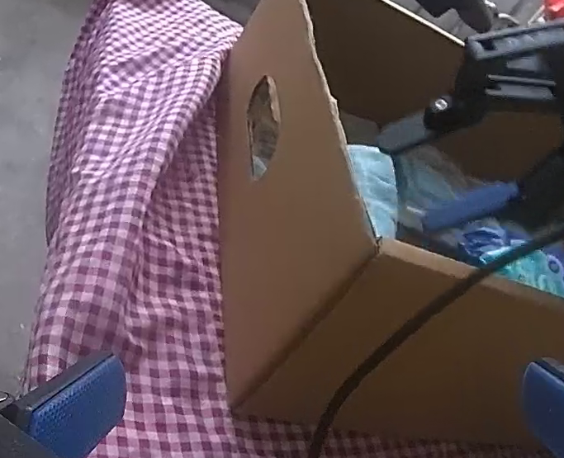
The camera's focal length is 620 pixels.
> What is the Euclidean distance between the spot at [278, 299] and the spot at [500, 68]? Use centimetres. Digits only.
14
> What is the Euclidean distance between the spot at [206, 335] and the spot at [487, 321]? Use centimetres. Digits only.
13
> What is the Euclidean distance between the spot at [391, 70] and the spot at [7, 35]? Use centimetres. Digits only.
95
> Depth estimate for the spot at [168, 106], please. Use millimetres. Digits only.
339
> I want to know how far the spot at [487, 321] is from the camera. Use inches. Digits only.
9
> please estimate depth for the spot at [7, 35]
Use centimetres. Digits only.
111
